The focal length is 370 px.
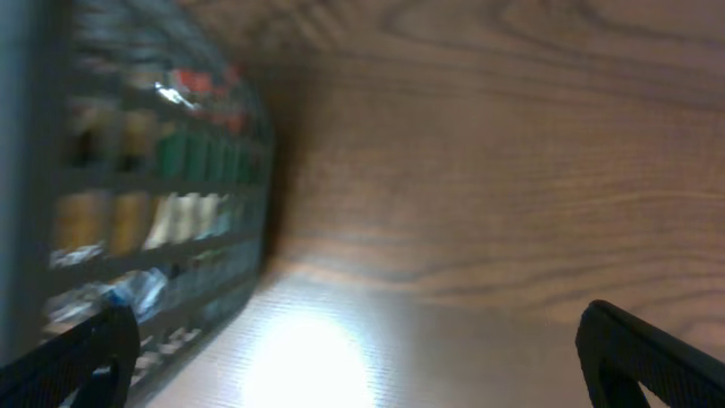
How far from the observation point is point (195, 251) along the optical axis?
23.1 cm

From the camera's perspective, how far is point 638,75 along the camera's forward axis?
0.314 m

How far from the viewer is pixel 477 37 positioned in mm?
337

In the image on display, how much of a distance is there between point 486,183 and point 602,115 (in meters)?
0.114

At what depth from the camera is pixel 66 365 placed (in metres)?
0.069

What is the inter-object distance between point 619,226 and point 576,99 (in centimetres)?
11.7

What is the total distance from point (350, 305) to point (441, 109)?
0.672 feet

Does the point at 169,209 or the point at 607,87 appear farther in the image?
the point at 607,87

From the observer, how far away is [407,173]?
347 millimetres

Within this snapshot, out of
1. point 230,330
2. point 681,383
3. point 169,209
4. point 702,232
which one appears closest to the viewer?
point 681,383

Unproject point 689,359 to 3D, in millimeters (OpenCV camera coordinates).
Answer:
(57, 27, 63)

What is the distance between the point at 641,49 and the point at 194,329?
0.417m

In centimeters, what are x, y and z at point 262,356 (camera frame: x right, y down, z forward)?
(-9.8, 15.6, 37.0)

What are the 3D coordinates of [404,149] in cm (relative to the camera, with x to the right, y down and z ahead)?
(4.3, -5.0, 34.8)

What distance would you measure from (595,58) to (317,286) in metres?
0.327

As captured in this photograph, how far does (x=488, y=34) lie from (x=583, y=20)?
0.081 metres

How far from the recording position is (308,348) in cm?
36.2

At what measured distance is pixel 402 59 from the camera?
349 millimetres

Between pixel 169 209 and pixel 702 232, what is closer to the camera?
pixel 169 209

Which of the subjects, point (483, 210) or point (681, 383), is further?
point (483, 210)

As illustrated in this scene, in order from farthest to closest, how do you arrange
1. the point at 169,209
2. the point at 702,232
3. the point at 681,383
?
the point at 702,232
the point at 169,209
the point at 681,383

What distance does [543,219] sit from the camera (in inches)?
12.82

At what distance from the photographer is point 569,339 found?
0.321 meters
